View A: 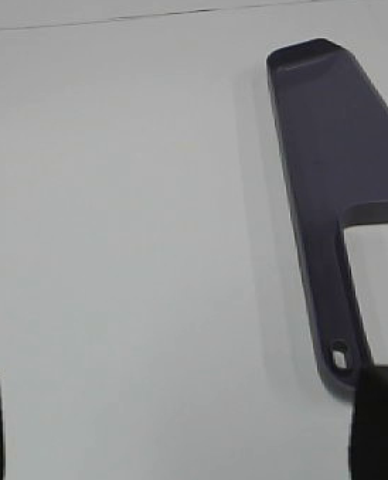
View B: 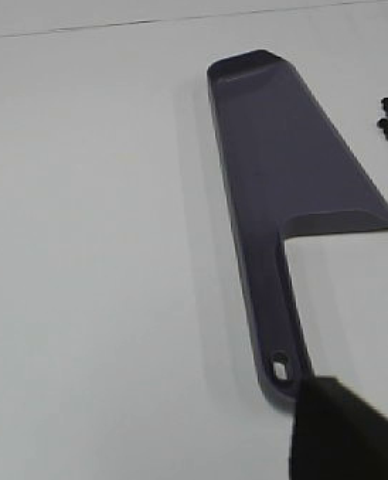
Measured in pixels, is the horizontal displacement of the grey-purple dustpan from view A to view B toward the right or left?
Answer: left
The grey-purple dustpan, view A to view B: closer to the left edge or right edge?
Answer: left edge
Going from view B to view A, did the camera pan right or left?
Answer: left
